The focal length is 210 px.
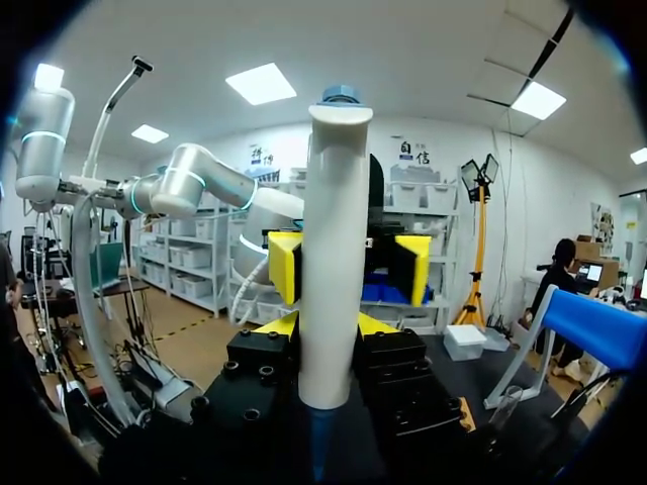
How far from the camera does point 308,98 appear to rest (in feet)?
6.86

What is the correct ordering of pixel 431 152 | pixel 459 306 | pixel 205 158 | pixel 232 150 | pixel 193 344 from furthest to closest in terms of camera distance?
pixel 232 150, pixel 431 152, pixel 459 306, pixel 193 344, pixel 205 158

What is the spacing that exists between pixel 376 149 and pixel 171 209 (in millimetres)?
2369

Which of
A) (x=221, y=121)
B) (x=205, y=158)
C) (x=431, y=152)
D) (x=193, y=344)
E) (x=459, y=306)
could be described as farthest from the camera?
(x=221, y=121)

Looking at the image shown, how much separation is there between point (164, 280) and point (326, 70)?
12.175ft

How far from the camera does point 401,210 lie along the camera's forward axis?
5.800 feet

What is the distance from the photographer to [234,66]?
55.93 inches

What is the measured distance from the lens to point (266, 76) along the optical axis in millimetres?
1604

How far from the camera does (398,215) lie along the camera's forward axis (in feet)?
6.99

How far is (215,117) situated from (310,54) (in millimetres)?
1763

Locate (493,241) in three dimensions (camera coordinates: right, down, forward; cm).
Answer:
(192.0, 7.3, 192.2)

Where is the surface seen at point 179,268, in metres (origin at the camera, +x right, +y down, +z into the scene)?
(-2.099, 0.461, 2.470)

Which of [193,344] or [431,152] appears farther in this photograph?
[431,152]

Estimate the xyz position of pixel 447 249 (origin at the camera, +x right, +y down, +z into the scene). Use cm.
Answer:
(124.4, 13.9, 197.5)

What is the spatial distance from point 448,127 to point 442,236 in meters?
1.53

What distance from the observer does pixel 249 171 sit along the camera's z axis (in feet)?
9.12

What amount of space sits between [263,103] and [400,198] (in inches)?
77.06

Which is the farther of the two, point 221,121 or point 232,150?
point 232,150

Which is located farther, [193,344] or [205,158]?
[193,344]

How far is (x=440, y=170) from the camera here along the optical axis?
7.087ft

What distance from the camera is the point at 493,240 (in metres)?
1.92

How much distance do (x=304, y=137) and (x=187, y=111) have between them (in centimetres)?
174.3

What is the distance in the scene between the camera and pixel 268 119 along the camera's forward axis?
8.434ft
